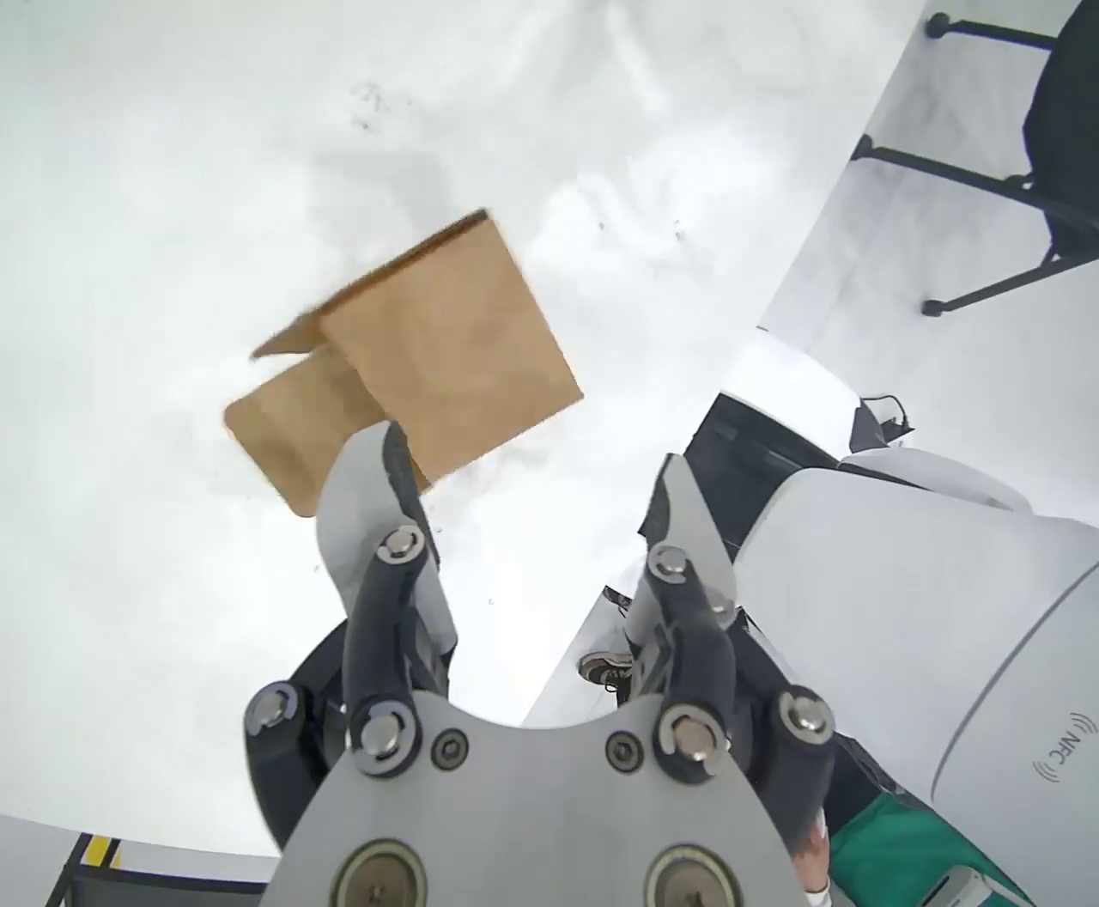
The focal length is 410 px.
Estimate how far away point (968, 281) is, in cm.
122.5
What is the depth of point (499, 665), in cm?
34.5
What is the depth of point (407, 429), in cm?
17.4
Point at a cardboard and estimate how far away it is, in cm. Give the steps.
Pixel: (440, 341)
Edge pixels: (340, 290), (446, 474)
Apparent size = √((446 - 340)² + (474 - 290)²) = 212 px
Physical size ≈ 8.5 cm
Depth = focal length · physical size / apparent size = 410 · 8.5 / 212 = 16.4 cm
